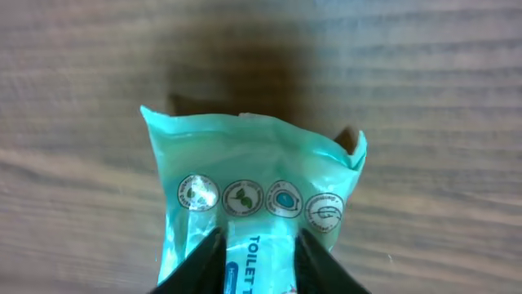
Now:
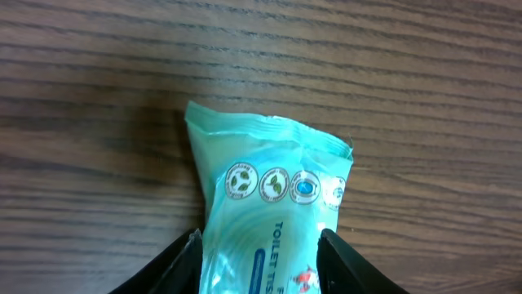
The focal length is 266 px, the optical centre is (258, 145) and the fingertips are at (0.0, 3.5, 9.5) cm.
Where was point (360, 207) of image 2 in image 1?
[401, 232]
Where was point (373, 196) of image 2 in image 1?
[424, 219]
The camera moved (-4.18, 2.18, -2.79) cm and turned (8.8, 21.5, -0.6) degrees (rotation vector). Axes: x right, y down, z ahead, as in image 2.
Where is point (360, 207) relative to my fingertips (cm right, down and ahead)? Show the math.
Match in image 1: (401, 232)
Lens distortion: small
Without the rotation = (401, 232) rotated by (-8.8, -21.5, 0.6) degrees = (293, 268)
Parallax in x = 293 − 360 = -67 px
Pixels from centre = 293 − 258 = 35 px
Depth = (focal length × move right − pixels from centre × move ahead) / parallax = (266 × (-4.18) − 35 × (-2.79)) / (-67) = (-1111.88 − (-97.65)) / (-67) = -1014.23 / (-67) = 15.1 cm
Right of the camera = (x − centre x) × depth / focal length = (360 − 258) × 15.1 / 266 = 5.8 cm
Down from the camera = (y − centre y) × depth / focal length = (207 − 145) × 15.1 / 266 = 3.5 cm
Offset = (right, down, depth) − fingertips = (5.8, 3.5, 15.1) − (0.0, 3.5, 9.5) = (5.8, 0.0, 5.6) cm
If I closed now, would that point be between the fingertips? no
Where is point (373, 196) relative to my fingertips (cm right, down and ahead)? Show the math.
Match in image 1: (424, 219)
Lens distortion: small
Without the rotation = (424, 219) rotated by (-8.8, -21.5, 0.6) degrees = (311, 253)
Parallax in x = 311 − 373 = -62 px
Pixels from centre = 311 − 258 = 53 px
Depth = (focal length × move right − pixels from centre × move ahead) / parallax = (266 × (-4.18) − 53 × (-2.79)) / (-62) = (-1111.88 − (-147.87)) / (-62) = -964.01 / (-62) = 15.5 cm
Right of the camera = (x − centre x) × depth / focal length = (373 − 258) × 15.5 / 266 = 6.7 cm
Down from the camera = (y − centre y) × depth / focal length = (196 − 145) × 15.5 / 266 = 3.0 cm
Offset = (right, down, depth) − fingertips = (6.7, 3.0, 15.5) − (0.0, 3.5, 9.5) = (6.7, -0.5, 6.0) cm
If I closed now, would that point be between the fingertips? no
